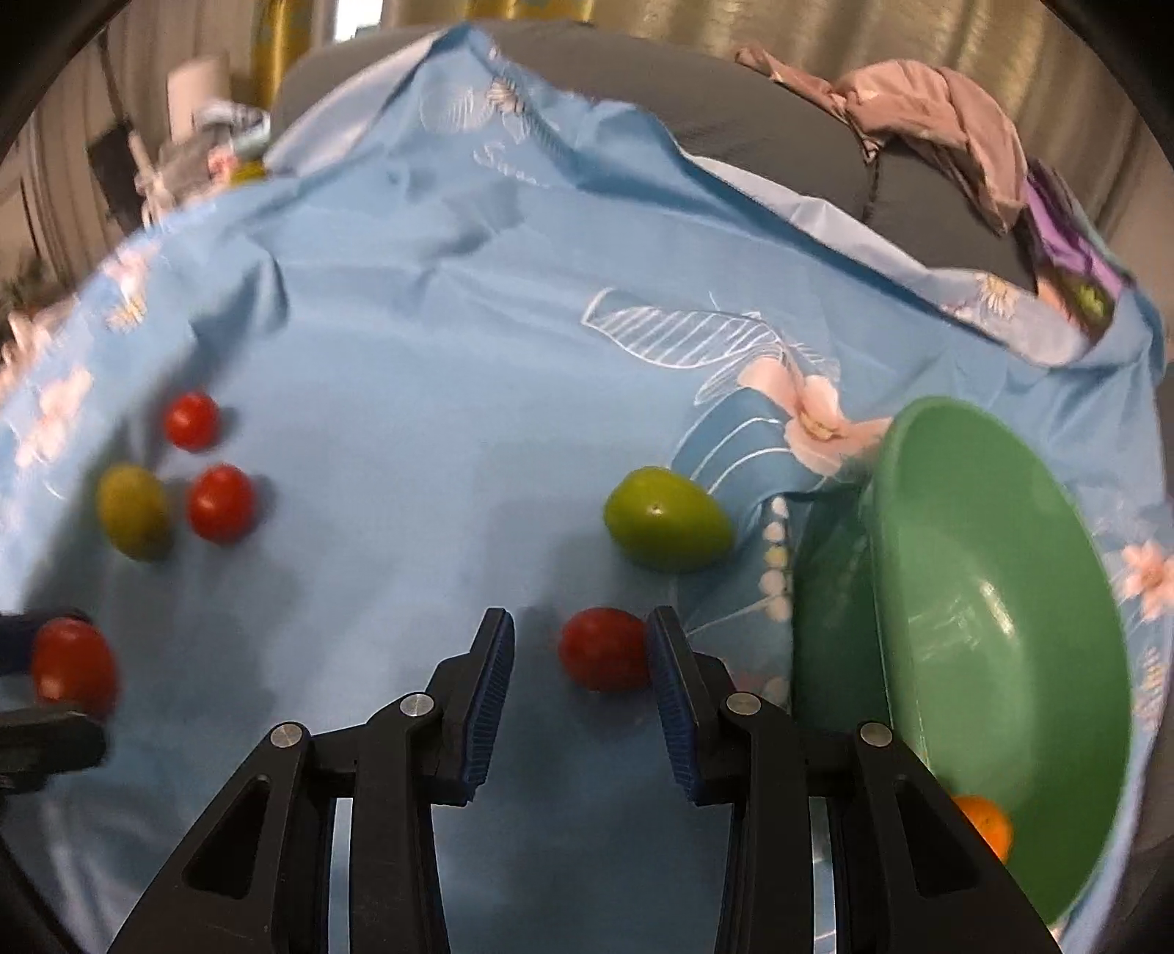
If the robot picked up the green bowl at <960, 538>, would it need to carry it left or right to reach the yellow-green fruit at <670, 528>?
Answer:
left
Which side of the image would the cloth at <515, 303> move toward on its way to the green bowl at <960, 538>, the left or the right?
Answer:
right
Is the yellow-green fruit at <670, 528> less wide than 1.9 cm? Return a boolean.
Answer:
False
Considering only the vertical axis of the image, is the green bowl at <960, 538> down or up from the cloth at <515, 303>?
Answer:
down
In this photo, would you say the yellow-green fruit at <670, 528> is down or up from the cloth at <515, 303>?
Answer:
down
